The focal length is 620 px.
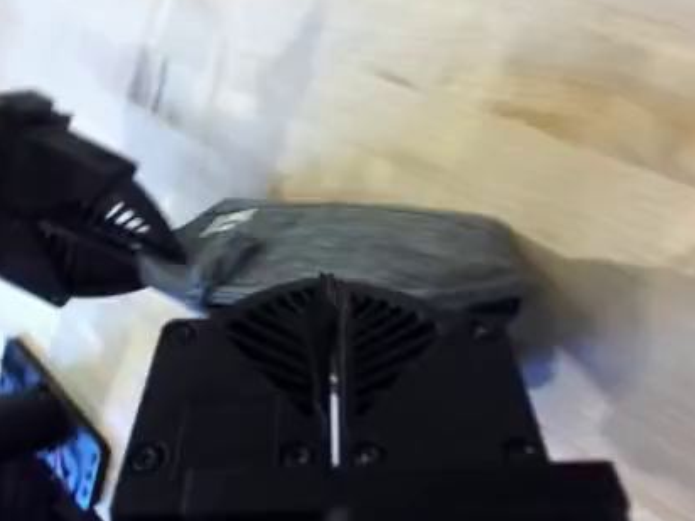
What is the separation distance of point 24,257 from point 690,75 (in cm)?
34.0

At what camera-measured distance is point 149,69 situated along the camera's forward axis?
19.25 inches

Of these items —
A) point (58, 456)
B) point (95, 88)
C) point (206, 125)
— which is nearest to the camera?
point (206, 125)

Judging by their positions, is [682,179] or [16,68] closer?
[682,179]

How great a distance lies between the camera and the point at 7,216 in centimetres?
32.9

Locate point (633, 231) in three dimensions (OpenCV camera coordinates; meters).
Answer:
(0.127, -0.013, 0.278)

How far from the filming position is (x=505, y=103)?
1.018ft

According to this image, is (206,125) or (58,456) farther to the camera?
(58,456)

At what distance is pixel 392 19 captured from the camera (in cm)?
34.8

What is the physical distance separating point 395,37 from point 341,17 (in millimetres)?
44

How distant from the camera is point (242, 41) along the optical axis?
1.388 ft

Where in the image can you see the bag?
(355, 253)

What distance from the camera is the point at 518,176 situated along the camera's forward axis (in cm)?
30.8

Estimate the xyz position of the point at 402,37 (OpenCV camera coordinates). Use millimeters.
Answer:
(31, -126, 344)

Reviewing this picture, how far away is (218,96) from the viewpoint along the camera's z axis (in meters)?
0.441

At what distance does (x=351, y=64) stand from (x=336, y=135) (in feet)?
0.141

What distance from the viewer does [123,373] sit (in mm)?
533

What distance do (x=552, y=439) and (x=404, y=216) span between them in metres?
0.132
